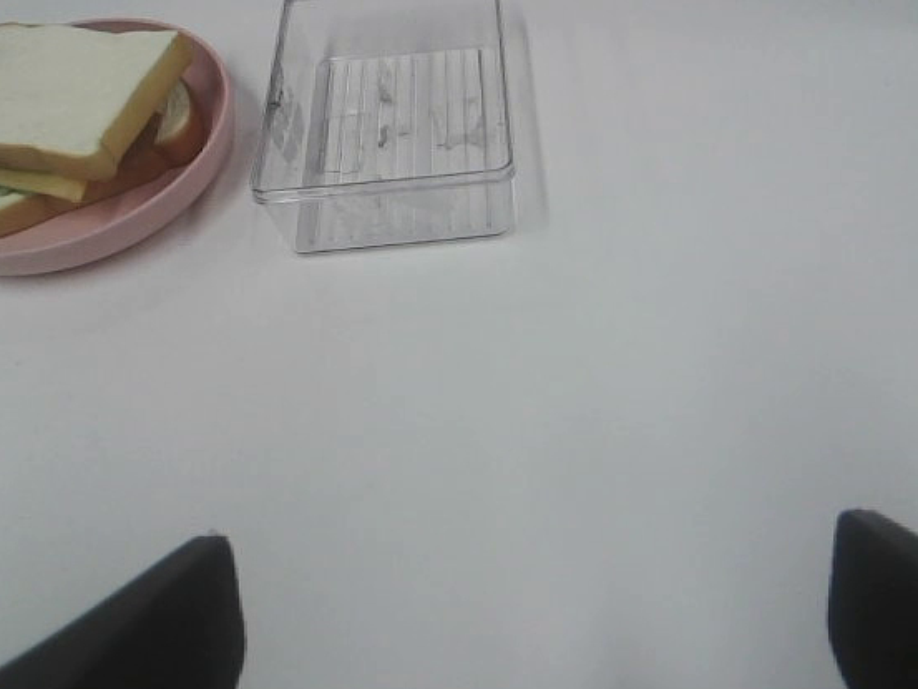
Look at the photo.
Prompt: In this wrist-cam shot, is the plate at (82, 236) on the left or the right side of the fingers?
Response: left

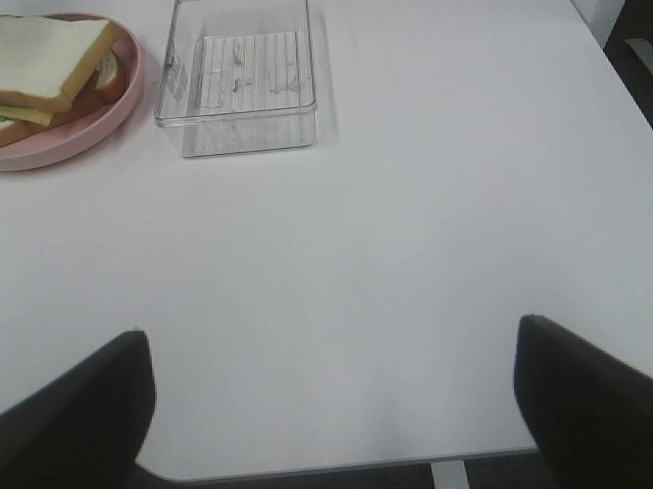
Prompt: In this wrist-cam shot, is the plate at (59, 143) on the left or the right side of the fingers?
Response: left

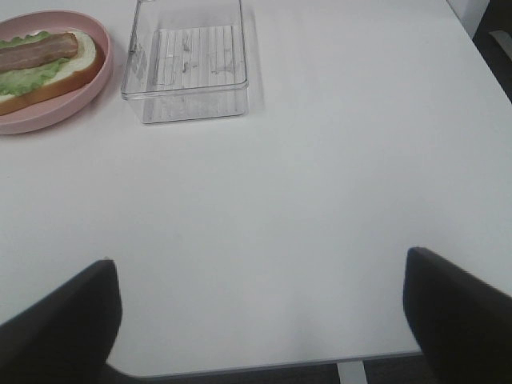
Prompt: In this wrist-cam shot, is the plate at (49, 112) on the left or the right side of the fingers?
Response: left

